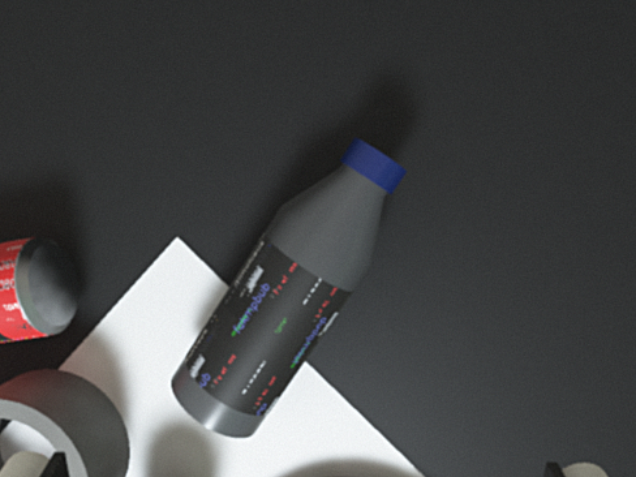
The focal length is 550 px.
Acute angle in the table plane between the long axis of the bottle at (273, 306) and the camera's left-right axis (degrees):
57 deg
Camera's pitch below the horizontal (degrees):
82 deg
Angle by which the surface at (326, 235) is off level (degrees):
23 deg
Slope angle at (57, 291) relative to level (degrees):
90 deg
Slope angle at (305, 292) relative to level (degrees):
15 deg
